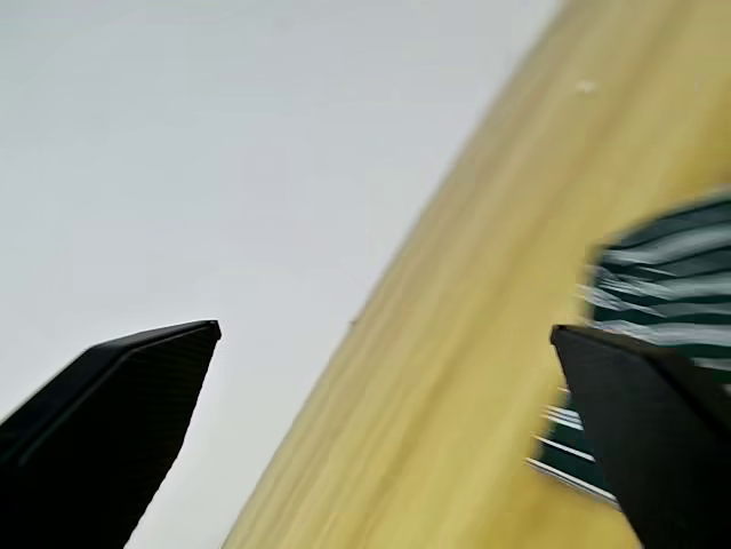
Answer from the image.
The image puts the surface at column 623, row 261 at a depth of two hundred sixty-one millimetres.
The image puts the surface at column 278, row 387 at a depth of seven hundred twenty millimetres.
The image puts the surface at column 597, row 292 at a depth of two hundred sixty-five millimetres.
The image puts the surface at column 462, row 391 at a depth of three hundred thirty-eight millimetres.
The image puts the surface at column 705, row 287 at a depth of two hundred seven millimetres.
